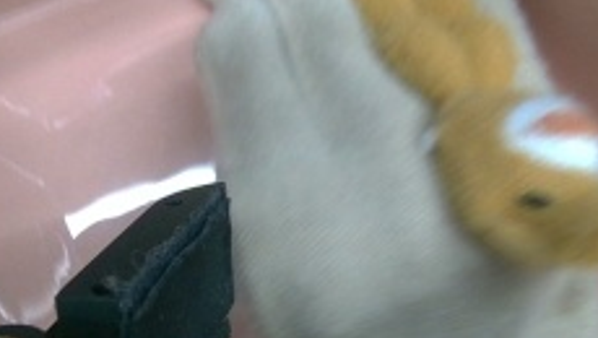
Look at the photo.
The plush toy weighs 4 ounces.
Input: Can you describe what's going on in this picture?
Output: A slightly blurry close-up shows pale grey fabric lying against a glossy pink surface, with a fuzzy golden-brown plush toy on the right. A dark gripper finger with a worn, rough edge reaches in from the lower left.
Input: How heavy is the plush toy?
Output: 4 ounces
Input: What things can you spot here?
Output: A golden-brown plush toy, a pale grey cloth, a glossy pink surface and a black gripper finger.
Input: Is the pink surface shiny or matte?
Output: Shiny
Input: Which one is closer up, the point at <386, 261> or the spot at <144, 297>?
Output: The spot at <144, 297>, by the look of it.
